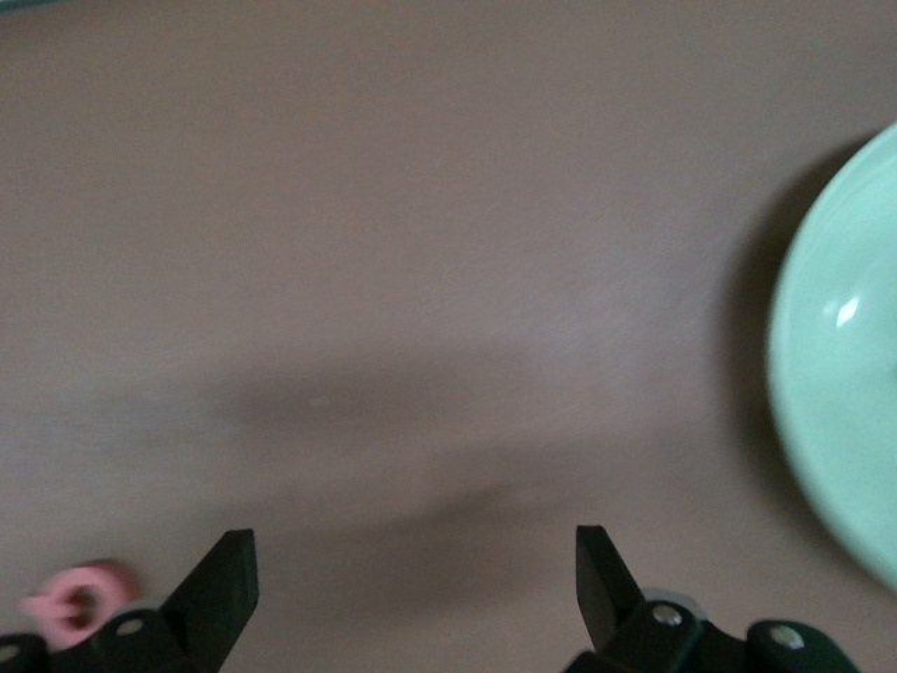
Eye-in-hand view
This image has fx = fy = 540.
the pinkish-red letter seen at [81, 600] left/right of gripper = left
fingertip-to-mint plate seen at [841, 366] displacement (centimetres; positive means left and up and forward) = (-16.7, 4.3, 5.4)
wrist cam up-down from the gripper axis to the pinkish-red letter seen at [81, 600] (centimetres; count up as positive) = -5.6
